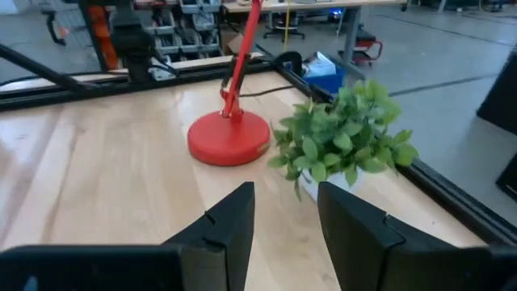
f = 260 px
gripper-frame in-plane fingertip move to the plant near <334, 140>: 0.064 m right / 0.030 m down
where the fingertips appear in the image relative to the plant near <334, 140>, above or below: below
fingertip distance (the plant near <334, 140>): 0.167 m
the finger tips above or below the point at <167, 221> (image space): above
